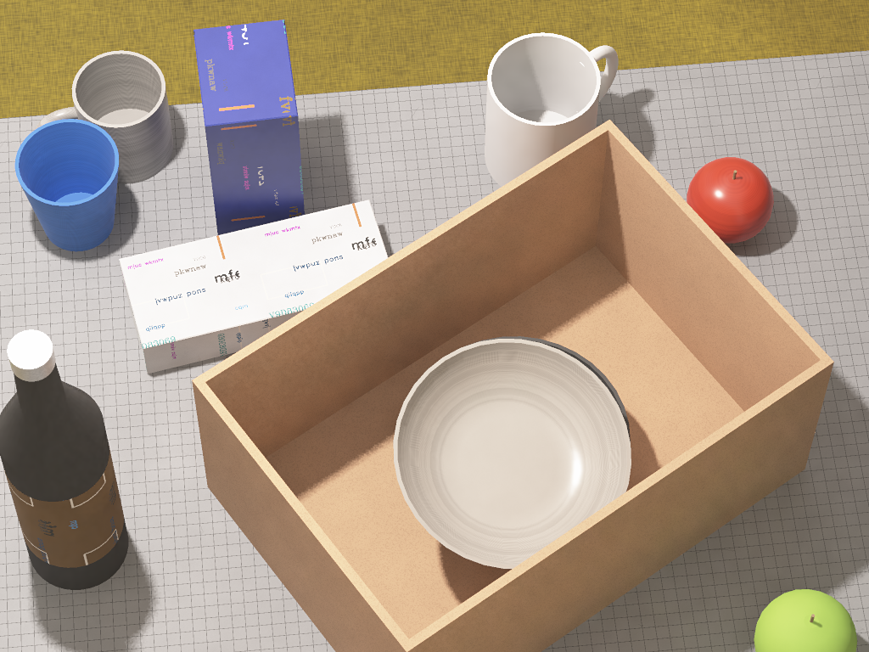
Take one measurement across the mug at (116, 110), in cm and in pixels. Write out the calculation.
Real size ~ 9.8 cm
Edges: (73, 82), (172, 146)
Apparent size = sqrt((172 - 73)**2 + (146 - 82)**2) = 118 px
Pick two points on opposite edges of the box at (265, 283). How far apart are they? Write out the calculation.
Real size ~ 20.5 cm
Edges: (132, 316), (386, 255)
Apparent size = sqrt((386 - 132)**2 + (316 - 255)**2) = 261 px
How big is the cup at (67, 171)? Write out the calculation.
Real size ~ 10.7 cm
Edges: (67, 119), (67, 250)
Apparent size = 250 - 119 = 131 px
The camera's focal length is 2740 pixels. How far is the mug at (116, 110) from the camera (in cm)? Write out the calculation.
Depth = focal length * real size / apparent size = 2740 * 9.8 / 118 = 227.6 cm
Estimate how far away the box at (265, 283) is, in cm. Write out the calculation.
Depth = focal length * real size / apparent size = 2740 * 20.5 / 261 = 215.2 cm
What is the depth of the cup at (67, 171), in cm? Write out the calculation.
Depth = focal length * real size / apparent size = 2740 * 10.7 / 131 = 223.8 cm
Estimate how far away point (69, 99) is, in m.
3.036
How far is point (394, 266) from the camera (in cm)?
200.9
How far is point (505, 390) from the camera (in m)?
2.052
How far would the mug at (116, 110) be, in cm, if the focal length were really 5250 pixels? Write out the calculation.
Depth = focal length * real size / apparent size = 5250 * 9.8 / 118 = 436.0 cm
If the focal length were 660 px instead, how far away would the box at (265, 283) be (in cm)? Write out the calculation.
Depth = focal length * real size / apparent size = 660 * 20.5 / 261 = 51.8 cm
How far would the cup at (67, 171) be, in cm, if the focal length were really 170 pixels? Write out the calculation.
Depth = focal length * real size / apparent size = 170 * 10.7 / 131 = 13.9 cm
